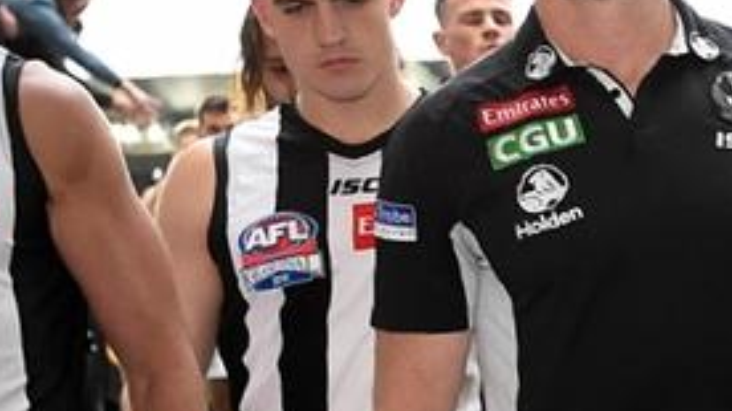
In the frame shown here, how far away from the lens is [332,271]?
3392 millimetres

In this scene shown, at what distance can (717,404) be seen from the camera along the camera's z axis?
7.52 feet

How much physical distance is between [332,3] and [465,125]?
0.98 metres

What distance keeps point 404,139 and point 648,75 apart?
0.34 meters

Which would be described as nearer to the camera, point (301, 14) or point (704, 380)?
point (704, 380)

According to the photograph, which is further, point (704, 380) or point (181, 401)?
point (181, 401)

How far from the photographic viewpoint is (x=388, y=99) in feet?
11.6

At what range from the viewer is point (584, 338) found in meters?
2.33

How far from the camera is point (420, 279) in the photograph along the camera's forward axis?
2516mm

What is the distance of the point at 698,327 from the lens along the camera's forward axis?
2294 mm

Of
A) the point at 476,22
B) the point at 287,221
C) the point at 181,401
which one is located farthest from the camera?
the point at 476,22

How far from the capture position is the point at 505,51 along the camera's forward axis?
8.57 feet

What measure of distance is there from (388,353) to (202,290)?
0.98 meters

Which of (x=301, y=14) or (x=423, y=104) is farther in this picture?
(x=301, y=14)

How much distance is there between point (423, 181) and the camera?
251 centimetres

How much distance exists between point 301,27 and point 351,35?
0.09 metres

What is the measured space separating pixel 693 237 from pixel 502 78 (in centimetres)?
38

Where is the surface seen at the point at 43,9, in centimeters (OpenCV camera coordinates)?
(-171, -105, 1045)

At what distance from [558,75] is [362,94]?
103 centimetres

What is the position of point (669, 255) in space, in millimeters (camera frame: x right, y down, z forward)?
(365, 61, 2298)

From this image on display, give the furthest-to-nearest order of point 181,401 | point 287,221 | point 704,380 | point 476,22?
point 476,22
point 287,221
point 181,401
point 704,380

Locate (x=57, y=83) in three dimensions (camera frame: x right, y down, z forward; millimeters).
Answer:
(-438, -174, 2789)

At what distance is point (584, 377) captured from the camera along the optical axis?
2.33m
